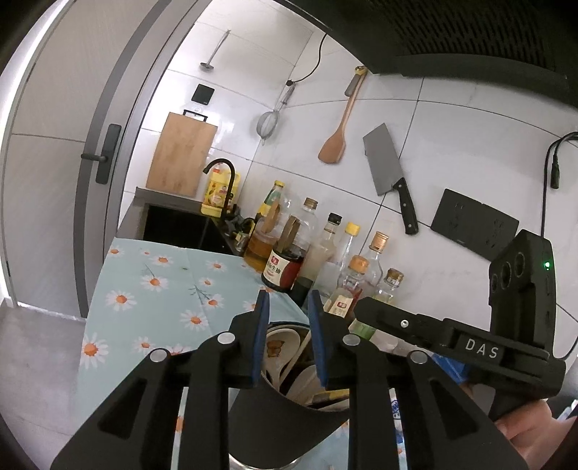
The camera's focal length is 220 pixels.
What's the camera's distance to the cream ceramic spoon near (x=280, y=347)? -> 7.5 inches
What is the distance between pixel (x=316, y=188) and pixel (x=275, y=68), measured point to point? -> 30.8 inches
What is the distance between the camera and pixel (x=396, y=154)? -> 17.4 inches
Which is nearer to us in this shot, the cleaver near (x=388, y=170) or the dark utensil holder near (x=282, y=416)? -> The dark utensil holder
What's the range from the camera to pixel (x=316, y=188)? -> 26.4 inches
